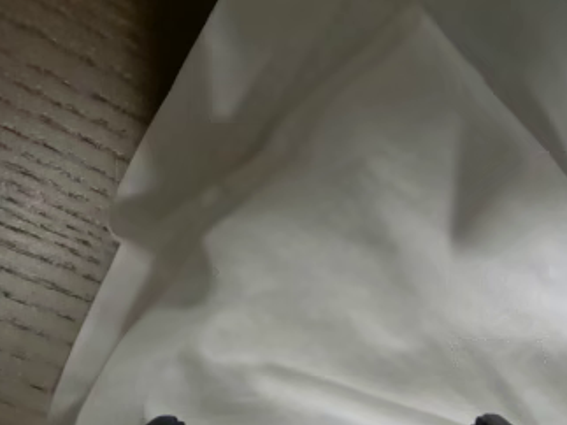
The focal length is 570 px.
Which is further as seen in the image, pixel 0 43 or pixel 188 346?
pixel 188 346

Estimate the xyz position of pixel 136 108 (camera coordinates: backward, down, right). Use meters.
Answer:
(-0.117, -0.021, -0.029)

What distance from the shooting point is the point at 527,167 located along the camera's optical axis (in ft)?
0.429

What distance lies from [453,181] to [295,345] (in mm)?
55

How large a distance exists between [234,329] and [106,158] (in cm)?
4.8

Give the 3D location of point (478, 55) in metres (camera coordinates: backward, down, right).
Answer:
(-0.121, -0.034, 0.042)

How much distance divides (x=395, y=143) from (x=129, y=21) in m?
0.059

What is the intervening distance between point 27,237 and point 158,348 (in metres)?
0.038

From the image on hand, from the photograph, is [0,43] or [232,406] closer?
[0,43]

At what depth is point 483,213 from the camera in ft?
0.437

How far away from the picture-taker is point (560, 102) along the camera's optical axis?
127 mm

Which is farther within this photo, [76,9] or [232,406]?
[232,406]

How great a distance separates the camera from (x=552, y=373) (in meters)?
0.152

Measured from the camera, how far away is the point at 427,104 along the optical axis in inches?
4.84

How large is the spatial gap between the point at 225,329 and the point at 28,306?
43mm

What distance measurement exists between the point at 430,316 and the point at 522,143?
4.8 cm

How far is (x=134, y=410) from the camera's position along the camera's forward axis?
0.459 ft

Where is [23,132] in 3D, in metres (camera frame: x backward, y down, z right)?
(-0.116, -0.015, -0.050)

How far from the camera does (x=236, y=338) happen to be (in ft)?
0.447

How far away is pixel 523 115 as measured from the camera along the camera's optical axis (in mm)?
126

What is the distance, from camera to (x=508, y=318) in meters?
0.144
